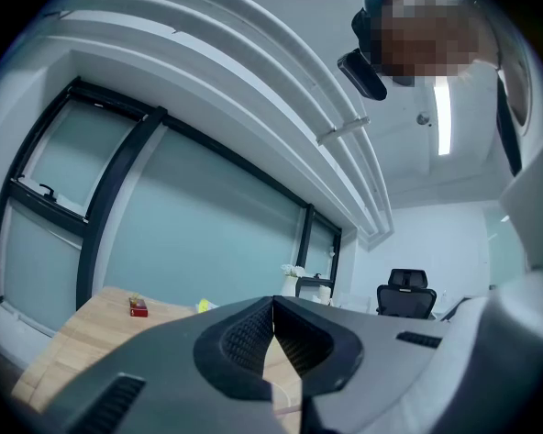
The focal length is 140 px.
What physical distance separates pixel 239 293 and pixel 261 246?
418mm

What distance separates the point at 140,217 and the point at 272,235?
99.9 cm

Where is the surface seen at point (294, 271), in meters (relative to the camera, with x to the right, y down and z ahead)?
(0.115, 0.264, 0.640)

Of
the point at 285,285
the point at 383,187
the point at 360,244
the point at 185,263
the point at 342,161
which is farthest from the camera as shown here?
the point at 360,244

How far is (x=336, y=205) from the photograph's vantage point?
1.46m

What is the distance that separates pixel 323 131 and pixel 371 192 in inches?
91.60

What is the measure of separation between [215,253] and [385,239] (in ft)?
9.32

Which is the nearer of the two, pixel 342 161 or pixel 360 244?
pixel 342 161

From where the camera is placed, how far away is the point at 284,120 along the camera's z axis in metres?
0.88

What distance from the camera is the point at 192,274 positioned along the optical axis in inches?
30.21

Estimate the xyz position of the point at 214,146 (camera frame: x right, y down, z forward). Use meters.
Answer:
(-0.412, -0.518, 0.907)

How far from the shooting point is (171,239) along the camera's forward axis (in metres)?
0.72

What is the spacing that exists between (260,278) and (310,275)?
0.72 metres

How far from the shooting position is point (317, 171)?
124.6 cm

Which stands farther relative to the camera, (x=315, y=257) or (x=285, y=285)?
(x=315, y=257)

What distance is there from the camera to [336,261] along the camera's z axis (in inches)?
72.00

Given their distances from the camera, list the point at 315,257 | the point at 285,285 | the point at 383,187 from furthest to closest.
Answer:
the point at 315,257 → the point at 383,187 → the point at 285,285

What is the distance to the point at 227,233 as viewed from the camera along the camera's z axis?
38.02 inches

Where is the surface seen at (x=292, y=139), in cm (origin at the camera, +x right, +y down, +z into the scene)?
(16.3, -61.4, 101.0)

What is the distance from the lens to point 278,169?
1.11 meters

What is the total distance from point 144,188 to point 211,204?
1.440 ft

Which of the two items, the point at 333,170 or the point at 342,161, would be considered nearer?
the point at 342,161

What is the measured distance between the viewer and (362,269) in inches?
86.20
